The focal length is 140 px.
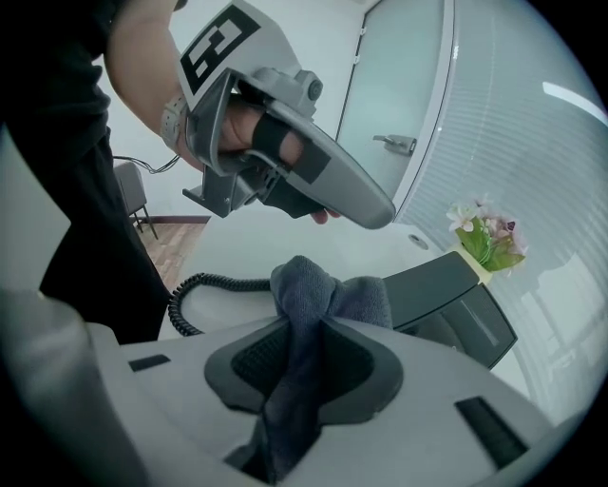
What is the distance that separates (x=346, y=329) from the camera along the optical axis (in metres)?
0.080

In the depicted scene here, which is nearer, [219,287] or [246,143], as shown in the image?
[246,143]

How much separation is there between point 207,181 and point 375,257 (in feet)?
0.894

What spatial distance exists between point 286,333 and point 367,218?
9.8 centimetres

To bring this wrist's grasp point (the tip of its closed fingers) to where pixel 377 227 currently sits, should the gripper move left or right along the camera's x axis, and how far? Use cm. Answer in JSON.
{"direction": "right", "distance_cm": 5.9}

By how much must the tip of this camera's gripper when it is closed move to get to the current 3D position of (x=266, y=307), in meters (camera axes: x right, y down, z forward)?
(-0.033, 0.016, 0.037)

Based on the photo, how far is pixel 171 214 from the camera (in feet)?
4.551

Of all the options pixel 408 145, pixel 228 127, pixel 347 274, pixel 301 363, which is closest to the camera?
pixel 228 127

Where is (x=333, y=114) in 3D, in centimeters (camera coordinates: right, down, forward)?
(25.4, -110.4, 97.5)

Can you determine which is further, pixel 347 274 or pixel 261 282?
pixel 347 274

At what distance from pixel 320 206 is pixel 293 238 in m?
0.129

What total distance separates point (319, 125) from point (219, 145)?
4.454 feet

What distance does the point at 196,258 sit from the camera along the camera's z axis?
17.3cm

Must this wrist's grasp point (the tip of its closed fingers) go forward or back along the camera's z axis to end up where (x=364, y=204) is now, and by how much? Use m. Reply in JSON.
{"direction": "back", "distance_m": 0.023}

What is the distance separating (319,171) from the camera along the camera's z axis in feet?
0.240

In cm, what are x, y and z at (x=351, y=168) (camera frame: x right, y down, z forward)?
(2.5, -4.0, 7.0)

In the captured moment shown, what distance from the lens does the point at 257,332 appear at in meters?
0.076

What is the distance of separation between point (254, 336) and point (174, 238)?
184.0 centimetres

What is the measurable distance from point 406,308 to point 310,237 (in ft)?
0.628

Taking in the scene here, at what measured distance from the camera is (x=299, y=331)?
96 millimetres

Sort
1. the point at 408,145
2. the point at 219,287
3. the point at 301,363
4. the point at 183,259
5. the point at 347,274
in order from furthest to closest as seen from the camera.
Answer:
the point at 183,259, the point at 408,145, the point at 347,274, the point at 219,287, the point at 301,363

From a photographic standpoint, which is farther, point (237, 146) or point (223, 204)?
point (223, 204)

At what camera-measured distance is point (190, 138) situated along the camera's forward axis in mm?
61

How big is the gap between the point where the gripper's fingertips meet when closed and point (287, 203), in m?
0.101

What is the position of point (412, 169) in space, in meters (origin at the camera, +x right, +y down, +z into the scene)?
(0.401, -0.273, 0.423)

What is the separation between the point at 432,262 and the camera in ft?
0.390

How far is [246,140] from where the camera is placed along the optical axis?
7.6 cm
